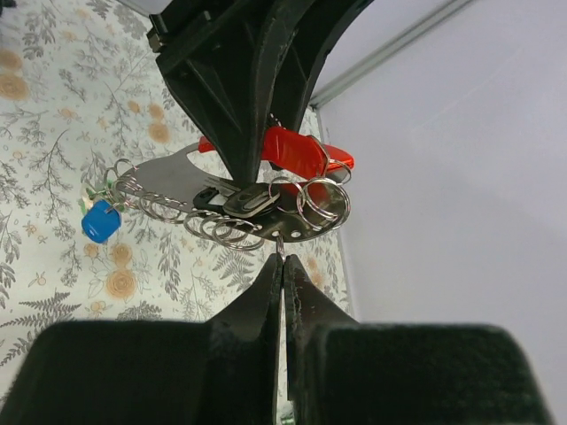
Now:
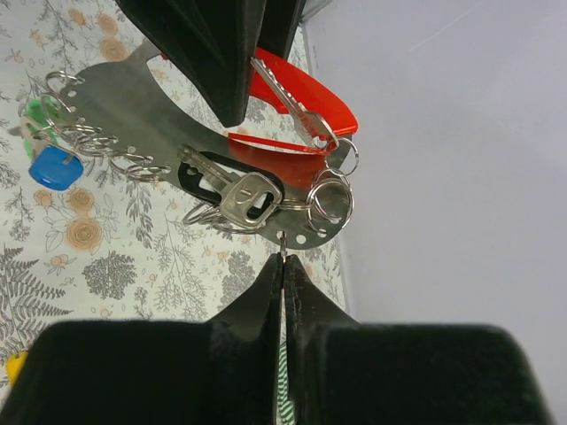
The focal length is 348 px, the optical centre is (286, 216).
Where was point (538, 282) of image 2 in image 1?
[553, 345]
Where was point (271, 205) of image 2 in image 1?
moved
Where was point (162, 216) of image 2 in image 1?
[189, 272]
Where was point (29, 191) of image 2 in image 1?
[81, 244]
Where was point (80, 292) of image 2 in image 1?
hidden
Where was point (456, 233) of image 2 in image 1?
[466, 296]
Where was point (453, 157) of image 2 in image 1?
[457, 223]
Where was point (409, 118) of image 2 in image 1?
[415, 188]
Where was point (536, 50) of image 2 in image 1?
[521, 130]
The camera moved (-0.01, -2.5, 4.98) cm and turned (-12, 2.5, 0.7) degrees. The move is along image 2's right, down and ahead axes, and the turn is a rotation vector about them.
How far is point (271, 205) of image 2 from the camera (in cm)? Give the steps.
In image 1: it moved, so can't triangulate
Estimated depth ~ 14.4 cm
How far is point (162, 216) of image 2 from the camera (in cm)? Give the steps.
In image 1: (189, 272)
Lens distortion: small
With the camera's turn undone = (189, 272) rotated by (12, -2.5, -0.7) degrees = (174, 200)
Parallax in y = 200 - 216 = -16 px
Pixels from centre = 200 - 216 = -16 px
Depth = (focal length * move down - pixels from centre * move ahead) / parallax = (348 * (-2.5) - (-16) * 4.98) / (-16) = (-870 - (-79.68)) / (-16) = -790.32 / (-16) = 49.4 cm
